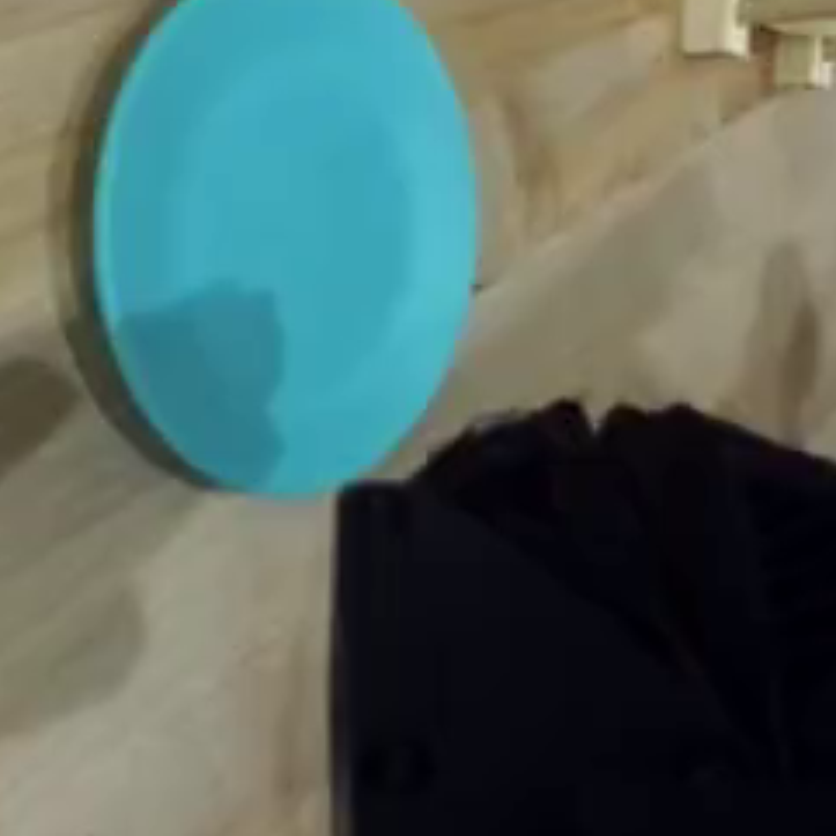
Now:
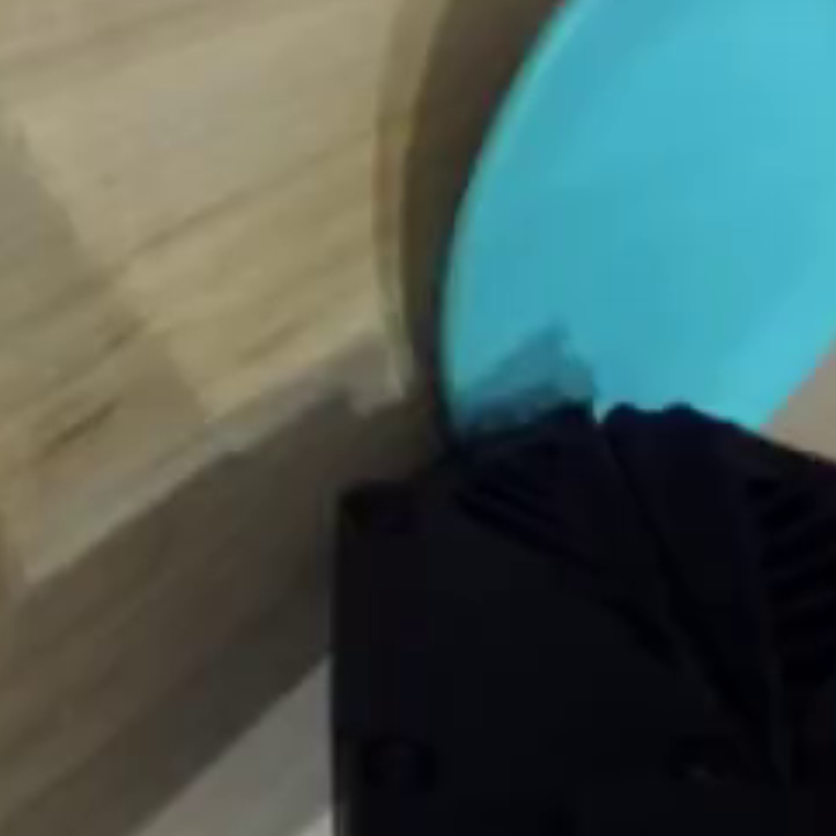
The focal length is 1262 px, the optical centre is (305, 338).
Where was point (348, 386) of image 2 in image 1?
[24, 336]
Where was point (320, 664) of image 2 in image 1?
[25, 565]
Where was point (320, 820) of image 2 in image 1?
[43, 698]
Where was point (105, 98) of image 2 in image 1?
out of view
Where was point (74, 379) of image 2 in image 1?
out of view
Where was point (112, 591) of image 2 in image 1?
out of view
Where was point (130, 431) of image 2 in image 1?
out of view
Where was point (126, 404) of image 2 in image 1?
out of view
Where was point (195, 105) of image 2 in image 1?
out of view
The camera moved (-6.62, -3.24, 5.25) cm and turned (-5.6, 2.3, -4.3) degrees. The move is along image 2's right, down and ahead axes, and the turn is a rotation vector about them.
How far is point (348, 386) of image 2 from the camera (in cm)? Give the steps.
Same point in image 1: (24, 336)
Lens distortion: small
Corrected for the turn = (24, 336) rotated by (5.6, -2.3, 4.3) degrees = (-26, 188)
Shift in x = -26 - 348 = -374 px
Pixels from centre = -26 - 305 = -331 px
Depth = (focal length * move right - pixels from centre * move ahead) / shift = (1262 * (-6.62) - (-331) * 5.25) / (-374) = (-8354.44 - (-1737.75)) / (-374) = -6616.69 / (-374) = 17.7 cm
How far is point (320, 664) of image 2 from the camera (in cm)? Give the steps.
Same point in image 1: (25, 565)
Lens distortion: small
Corrected for the turn = (25, 565) rotated by (5.6, -2.3, 4.3) degrees = (-37, 418)
Shift in x = -37 - 320 = -357 px
Pixels from centre = -37 - 305 = -342 px
Depth = (focal length * move right - pixels from centre * move ahead) / shift = (1262 * (-6.62) - (-342) * 5.25) / (-357) = (-8354.44 - (-1795.5)) / (-357) = -6558.94 / (-357) = 18.4 cm
